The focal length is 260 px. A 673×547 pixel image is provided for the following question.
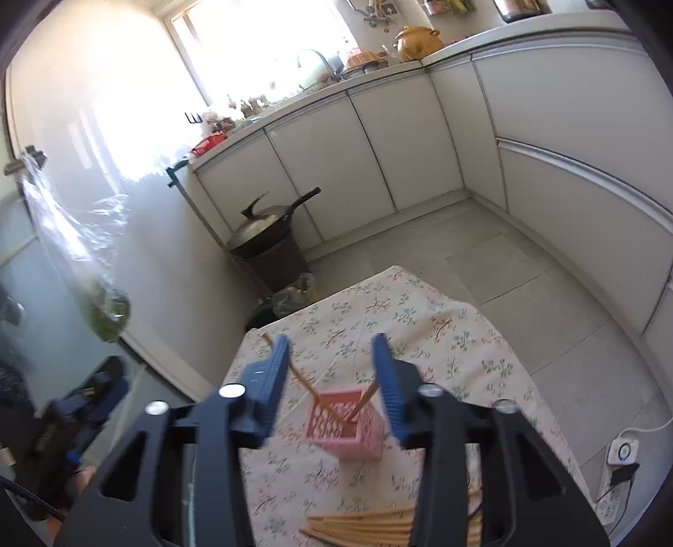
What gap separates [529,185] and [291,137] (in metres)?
0.98

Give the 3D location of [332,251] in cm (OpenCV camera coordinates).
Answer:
(0.1, -14.2, 137.3)

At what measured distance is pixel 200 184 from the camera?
43.08 inches

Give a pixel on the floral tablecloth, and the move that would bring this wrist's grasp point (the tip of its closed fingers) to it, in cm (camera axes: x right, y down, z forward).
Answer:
(442, 337), offset (19.3, 6.7, 28.9)

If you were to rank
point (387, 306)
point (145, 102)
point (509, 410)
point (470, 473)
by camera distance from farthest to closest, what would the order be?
point (145, 102) → point (387, 306) → point (470, 473) → point (509, 410)

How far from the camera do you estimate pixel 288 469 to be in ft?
1.09

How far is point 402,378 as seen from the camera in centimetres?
8.7

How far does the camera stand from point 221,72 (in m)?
1.26

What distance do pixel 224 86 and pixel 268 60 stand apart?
363mm

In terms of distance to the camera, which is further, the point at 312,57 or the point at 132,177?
the point at 312,57

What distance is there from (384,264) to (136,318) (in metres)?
0.96

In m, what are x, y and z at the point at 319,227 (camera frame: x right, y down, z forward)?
(-0.062, -0.252, 1.284)

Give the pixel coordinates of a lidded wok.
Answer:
[269,227]

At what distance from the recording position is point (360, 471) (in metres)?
0.29

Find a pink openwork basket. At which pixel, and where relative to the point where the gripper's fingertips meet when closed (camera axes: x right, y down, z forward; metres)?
(345,421), offset (0.017, 0.156, 0.181)

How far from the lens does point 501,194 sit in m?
0.85

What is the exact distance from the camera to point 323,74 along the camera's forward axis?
45.38 inches

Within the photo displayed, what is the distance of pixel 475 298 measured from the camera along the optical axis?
0.76 metres

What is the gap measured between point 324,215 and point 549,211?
3.241 feet

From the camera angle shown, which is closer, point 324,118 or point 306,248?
point 324,118

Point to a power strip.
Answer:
[623, 452]
